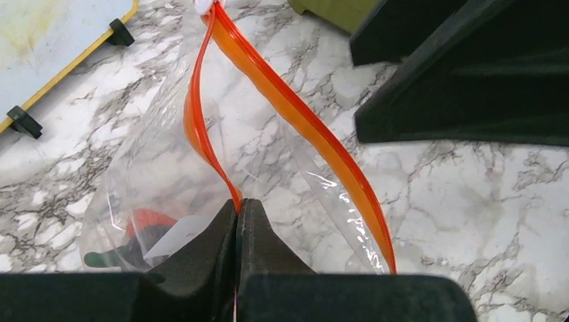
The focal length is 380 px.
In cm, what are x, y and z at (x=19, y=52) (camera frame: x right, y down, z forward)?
(-26.3, -10.8, 35.4)

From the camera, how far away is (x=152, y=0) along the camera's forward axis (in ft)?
1.588

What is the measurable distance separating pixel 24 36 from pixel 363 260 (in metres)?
0.403

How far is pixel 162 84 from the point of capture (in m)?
0.428

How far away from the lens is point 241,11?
0.499 metres

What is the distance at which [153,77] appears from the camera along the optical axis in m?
0.432

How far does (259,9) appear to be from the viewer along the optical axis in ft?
1.662

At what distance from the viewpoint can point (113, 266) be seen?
330mm

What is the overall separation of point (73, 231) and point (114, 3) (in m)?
0.257

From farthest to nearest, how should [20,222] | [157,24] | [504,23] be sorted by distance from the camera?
[157,24] → [20,222] → [504,23]

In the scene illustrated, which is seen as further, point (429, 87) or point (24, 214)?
point (24, 214)

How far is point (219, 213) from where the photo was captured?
124mm

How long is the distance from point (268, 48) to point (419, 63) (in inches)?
15.29

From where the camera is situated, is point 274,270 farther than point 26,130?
No

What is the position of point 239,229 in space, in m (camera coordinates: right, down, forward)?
(-0.014, 0.020, 0.111)

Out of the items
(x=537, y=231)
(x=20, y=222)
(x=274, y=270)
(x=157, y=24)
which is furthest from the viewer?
(x=157, y=24)

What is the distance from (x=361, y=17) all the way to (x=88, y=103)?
331 mm

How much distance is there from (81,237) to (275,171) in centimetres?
20.0

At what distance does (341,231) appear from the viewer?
0.385 meters

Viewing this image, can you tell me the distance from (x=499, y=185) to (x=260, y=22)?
35.2 centimetres

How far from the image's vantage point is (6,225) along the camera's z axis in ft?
1.090

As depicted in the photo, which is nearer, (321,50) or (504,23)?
(504,23)

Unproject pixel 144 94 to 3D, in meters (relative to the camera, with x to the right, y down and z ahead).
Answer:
(-0.160, -0.076, 0.419)
